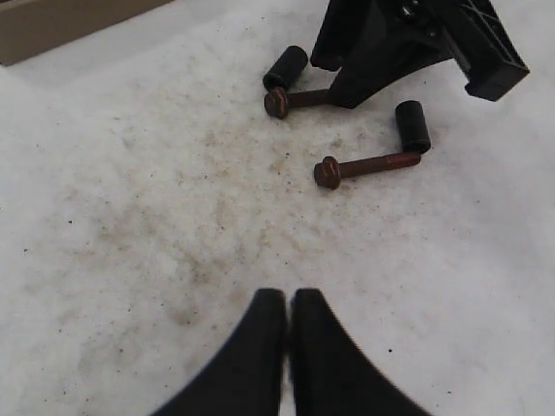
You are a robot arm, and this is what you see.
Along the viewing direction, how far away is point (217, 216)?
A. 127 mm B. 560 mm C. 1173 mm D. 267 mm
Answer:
D.
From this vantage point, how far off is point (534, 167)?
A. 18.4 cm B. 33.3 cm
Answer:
B.
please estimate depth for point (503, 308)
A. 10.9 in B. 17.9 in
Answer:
A.
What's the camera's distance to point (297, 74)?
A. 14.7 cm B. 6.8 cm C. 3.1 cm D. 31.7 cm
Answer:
D.
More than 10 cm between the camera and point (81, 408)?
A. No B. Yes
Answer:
B.
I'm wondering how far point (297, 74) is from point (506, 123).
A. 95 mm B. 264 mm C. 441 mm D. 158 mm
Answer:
D.
